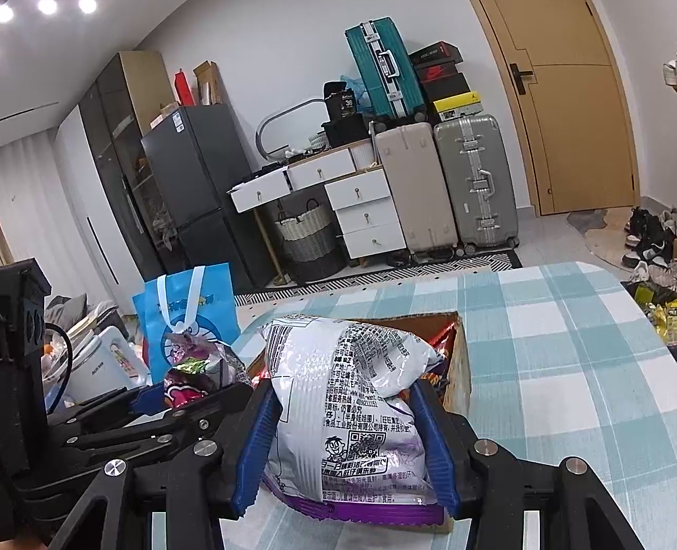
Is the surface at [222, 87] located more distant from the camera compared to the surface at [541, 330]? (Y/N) Y
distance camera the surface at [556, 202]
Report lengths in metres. approximately 1.85 meters
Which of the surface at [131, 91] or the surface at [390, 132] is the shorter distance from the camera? the surface at [390, 132]
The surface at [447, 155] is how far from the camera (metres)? approximately 1.54 meters
